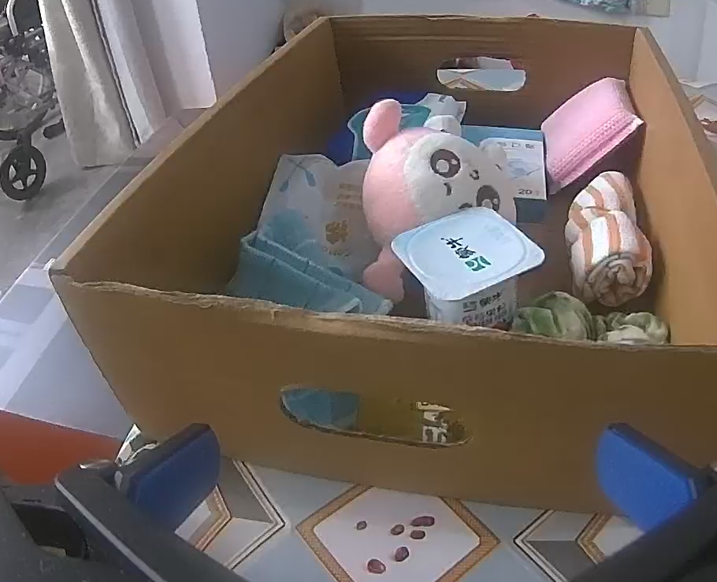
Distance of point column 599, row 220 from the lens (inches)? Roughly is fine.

Around 13 in.

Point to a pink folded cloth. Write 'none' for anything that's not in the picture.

column 592, row 133

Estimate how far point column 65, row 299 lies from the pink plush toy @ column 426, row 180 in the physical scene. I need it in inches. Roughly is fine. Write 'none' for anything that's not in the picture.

Around 8 in.

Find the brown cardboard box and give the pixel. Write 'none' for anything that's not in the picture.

column 245, row 361

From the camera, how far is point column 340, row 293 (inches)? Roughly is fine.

Around 13 in.

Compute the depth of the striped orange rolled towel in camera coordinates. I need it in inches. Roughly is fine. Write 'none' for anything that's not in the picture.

Around 12 in.

